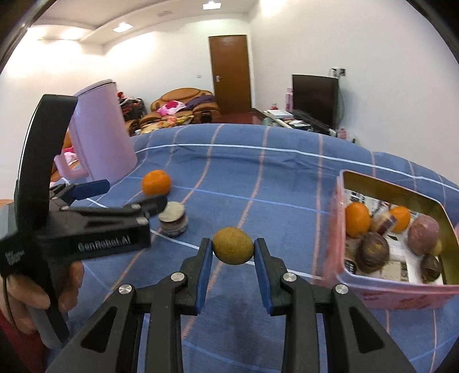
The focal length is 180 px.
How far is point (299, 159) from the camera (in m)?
0.239
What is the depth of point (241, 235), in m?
0.114
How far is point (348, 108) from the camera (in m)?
1.078
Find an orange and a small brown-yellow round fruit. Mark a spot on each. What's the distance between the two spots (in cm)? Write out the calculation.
Orange: at (357, 215), depth ≈ 15.1 cm
Small brown-yellow round fruit: at (231, 244), depth ≈ 10.9 cm
Difference across the image ≈ 13.4 cm
Depth difference = 15.1 − 10.9 = 4.2 cm
Distance = √(difference across the image² + depth difference²) = √(13.4² + 4.2²) = 14.0 cm
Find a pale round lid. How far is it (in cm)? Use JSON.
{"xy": [174, 210], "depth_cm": 18.7}
